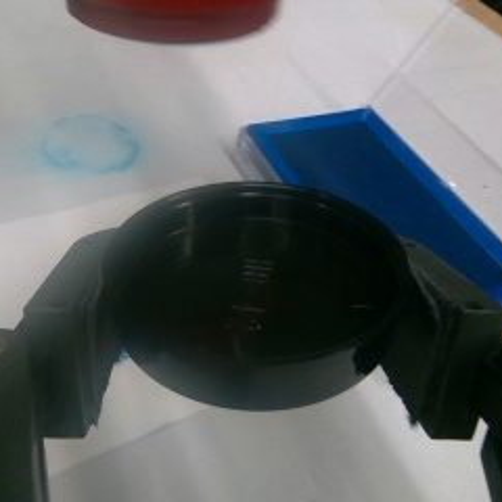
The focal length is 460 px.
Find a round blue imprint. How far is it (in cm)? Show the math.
Location: (88, 143)
Opposite edges: (45, 137), (138, 150)
Size in the image = √((138 - 45)² + (150 - 137)²) = 94 px
Actual size ≈ 4.7 cm
Distance from the camera = focal length · actual size / size in the image = 460 · 4.7 / 94 = 23.0 cm
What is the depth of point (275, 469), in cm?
14.9
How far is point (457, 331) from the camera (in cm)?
7.1
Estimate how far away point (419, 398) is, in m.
0.079
